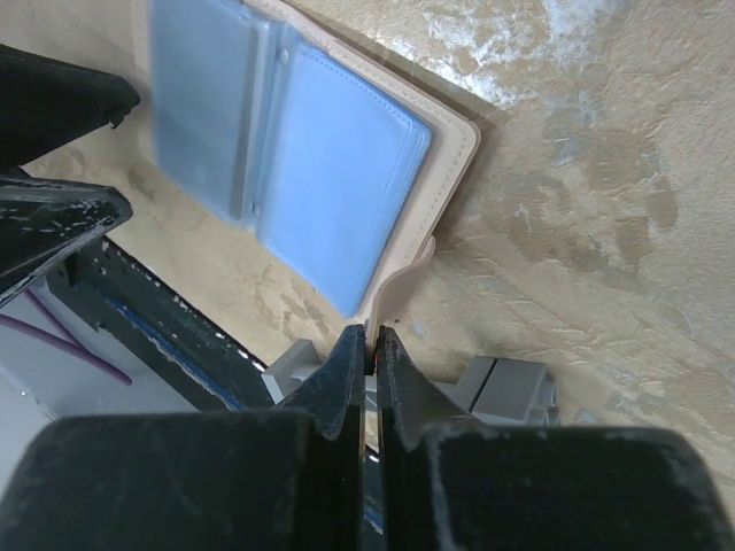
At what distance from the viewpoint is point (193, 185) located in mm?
216

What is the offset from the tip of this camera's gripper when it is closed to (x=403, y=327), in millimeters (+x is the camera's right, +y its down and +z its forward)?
(14, 2, 55)

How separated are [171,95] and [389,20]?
10.9 centimetres

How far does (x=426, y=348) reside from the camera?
0.668ft

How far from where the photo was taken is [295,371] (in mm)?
236

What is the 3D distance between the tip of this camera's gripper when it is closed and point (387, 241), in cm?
3.8

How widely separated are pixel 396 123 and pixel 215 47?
3.27 inches

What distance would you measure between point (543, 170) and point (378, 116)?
0.05 meters

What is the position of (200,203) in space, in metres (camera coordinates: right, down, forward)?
(-0.086, -0.039, 0.220)

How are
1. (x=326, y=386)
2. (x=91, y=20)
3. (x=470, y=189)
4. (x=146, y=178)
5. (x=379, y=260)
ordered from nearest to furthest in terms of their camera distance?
(x=326, y=386) → (x=470, y=189) → (x=379, y=260) → (x=91, y=20) → (x=146, y=178)

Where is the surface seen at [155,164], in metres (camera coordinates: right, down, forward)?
(-0.119, -0.063, 0.241)

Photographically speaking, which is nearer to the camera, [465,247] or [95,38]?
[465,247]

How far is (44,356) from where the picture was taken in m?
0.54

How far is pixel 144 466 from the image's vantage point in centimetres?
3.1

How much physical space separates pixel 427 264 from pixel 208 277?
0.516ft

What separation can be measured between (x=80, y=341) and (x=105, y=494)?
19.39 inches

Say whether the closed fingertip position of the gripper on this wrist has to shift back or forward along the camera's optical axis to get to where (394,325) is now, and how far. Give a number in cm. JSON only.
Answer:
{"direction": "forward", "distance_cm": 5.7}

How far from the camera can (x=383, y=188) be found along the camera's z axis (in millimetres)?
155

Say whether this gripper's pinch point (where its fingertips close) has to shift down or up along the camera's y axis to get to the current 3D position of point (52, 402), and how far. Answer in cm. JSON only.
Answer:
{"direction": "down", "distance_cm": 15.7}

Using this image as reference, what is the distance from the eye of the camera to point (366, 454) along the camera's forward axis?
0.27 meters

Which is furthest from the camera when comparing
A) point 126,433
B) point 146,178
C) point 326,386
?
point 146,178

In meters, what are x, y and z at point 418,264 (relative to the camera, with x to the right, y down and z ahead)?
(0.015, -0.006, 0.161)

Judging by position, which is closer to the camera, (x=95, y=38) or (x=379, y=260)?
(x=379, y=260)

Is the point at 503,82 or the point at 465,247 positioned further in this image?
the point at 465,247

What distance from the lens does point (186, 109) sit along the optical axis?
19.3 centimetres

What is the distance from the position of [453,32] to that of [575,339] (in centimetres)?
11.0

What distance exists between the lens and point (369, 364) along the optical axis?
0.12 m
